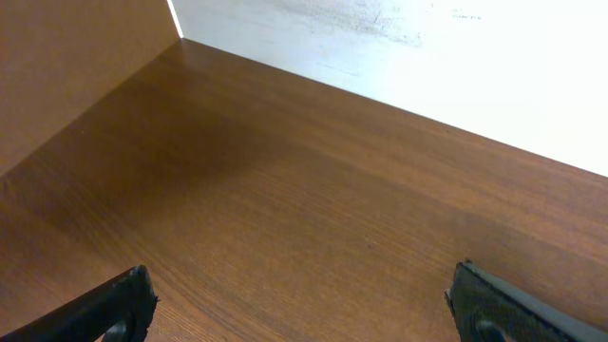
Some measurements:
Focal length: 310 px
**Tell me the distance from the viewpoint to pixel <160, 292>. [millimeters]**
Around 361 millimeters.

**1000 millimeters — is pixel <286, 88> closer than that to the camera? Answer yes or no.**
Yes.

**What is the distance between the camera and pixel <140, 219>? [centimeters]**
Around 41.7 centimeters.

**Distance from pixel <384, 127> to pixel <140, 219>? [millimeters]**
Around 392 millimeters.

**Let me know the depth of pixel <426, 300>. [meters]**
Around 0.352 meters.

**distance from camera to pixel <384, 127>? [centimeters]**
Around 51.0 centimeters.

